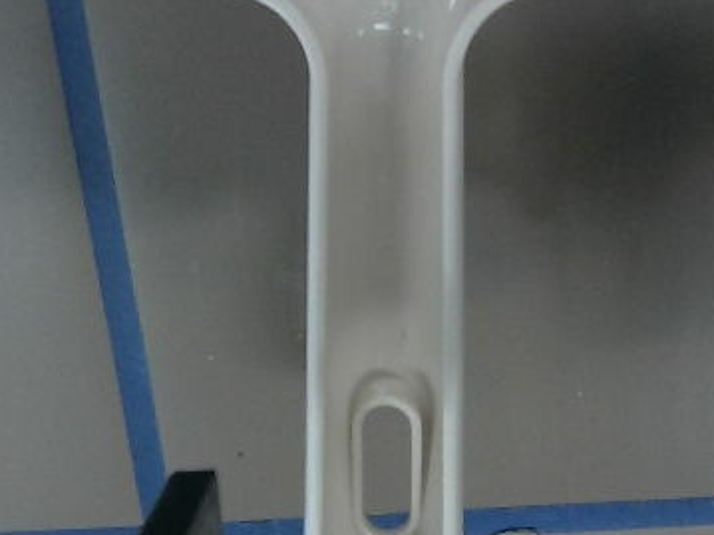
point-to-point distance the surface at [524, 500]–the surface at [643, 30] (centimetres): 14.3
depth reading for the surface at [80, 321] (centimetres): 28.0
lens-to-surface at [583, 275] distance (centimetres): 26.1
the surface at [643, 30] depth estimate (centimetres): 24.0
